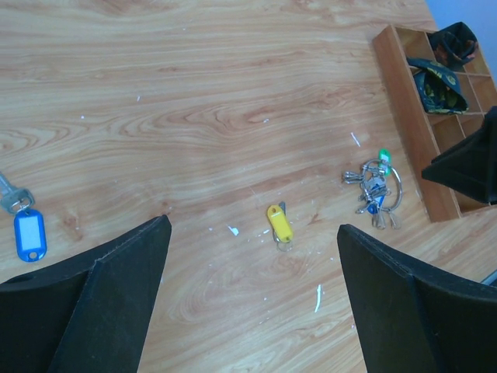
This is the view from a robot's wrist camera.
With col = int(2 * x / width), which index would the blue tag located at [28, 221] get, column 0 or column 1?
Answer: Column 0
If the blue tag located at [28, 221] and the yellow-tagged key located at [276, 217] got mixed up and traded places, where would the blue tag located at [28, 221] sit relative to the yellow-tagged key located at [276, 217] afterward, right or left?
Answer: Right
